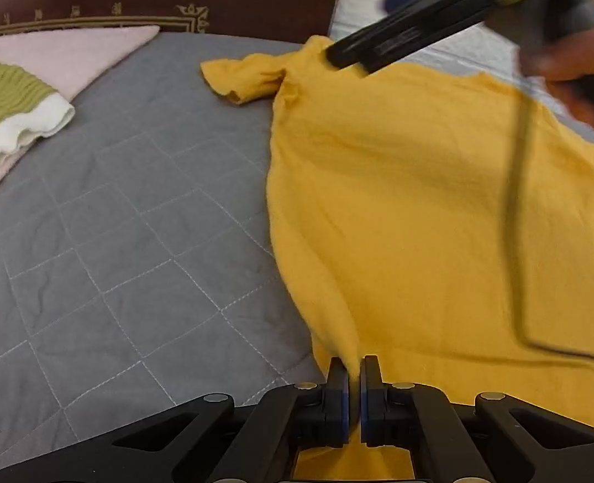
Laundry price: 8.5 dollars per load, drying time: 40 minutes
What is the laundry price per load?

8.5 dollars

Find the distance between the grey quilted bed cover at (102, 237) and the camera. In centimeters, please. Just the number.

22.7

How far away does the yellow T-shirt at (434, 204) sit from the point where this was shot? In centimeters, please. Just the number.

28.8

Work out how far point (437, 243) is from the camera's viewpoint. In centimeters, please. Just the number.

25.8

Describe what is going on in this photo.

A black gripper is pinching the edge of a yellow piece of fabric spread out on a grey quilted surface. Another dark, blurry tool and part of a hand are visible at the upper right. Pink and green-and-white cloth items lie at the left.

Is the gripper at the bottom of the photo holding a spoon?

No, it is gripping a piece of cloth.

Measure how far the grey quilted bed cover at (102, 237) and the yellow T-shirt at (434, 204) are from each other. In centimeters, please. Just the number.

22.5

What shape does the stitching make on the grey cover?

The stitching makes a pattern of diamonds.

